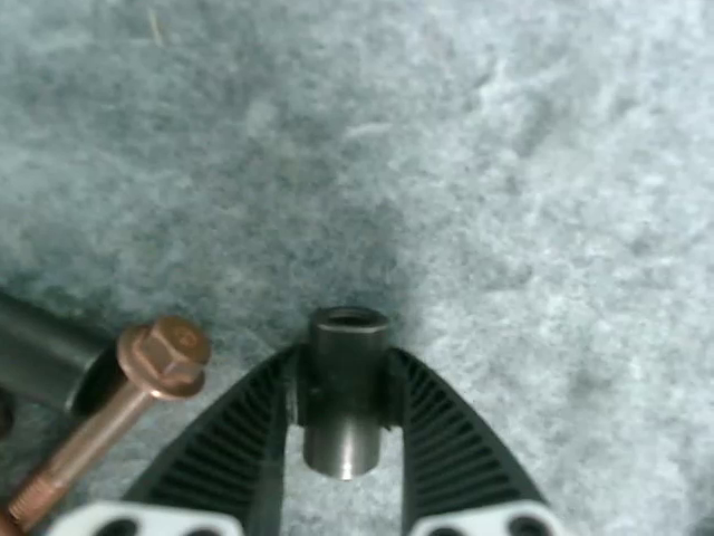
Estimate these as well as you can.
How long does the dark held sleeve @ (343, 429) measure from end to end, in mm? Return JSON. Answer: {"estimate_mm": 38}
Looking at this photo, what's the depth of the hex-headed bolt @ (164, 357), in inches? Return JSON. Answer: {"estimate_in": 4}
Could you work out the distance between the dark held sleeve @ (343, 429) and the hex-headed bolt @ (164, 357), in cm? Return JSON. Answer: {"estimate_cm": 4}
